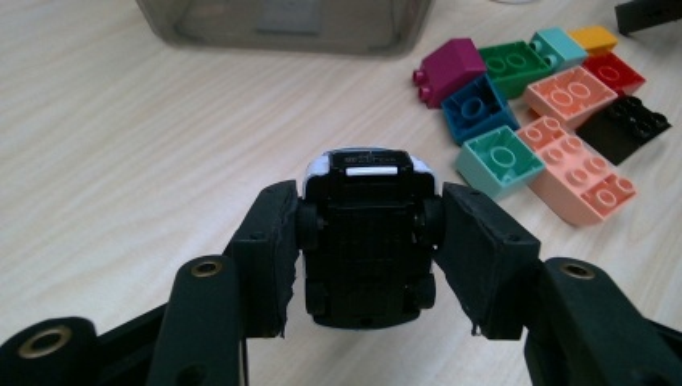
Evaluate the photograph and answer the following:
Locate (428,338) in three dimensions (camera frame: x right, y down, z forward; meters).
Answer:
(0.040, 0.066, 0.157)

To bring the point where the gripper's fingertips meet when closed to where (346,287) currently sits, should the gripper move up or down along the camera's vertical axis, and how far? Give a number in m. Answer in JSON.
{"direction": "down", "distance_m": 0.020}

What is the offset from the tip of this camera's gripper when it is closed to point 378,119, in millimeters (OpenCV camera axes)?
(15, -55, 113)

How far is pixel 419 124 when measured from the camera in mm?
226

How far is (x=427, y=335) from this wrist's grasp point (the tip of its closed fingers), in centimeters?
7.8

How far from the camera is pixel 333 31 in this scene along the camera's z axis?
23.6 centimetres

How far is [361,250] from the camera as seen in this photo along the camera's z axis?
100mm

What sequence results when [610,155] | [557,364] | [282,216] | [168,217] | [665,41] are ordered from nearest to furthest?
1. [557,364]
2. [282,216]
3. [168,217]
4. [610,155]
5. [665,41]

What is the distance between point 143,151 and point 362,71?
0.502 ft

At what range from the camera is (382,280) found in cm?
10.3

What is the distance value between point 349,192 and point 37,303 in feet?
0.52

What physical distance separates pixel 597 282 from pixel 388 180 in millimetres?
52

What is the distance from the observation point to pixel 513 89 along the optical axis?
23.2 cm

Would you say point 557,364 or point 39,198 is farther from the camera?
point 39,198

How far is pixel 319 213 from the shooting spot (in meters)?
0.10

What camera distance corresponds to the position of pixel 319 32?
0.24 m

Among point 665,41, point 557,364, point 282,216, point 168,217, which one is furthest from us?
point 665,41

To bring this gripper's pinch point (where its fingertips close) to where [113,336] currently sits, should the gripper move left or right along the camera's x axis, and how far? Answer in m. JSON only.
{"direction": "left", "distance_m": 0.049}

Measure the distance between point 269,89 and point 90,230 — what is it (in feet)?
0.44

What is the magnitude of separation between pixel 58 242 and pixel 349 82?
0.19 metres

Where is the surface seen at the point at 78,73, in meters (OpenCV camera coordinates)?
(-0.178, -0.081, 0.235)

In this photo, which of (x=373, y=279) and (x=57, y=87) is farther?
(x=57, y=87)

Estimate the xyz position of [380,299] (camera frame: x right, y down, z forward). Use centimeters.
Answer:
(1.2, 3.2, 10.6)

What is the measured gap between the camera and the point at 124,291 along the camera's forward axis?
0.16 m

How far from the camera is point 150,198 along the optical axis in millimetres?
187

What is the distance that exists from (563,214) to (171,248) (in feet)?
0.69

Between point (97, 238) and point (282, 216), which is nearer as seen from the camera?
point (282, 216)
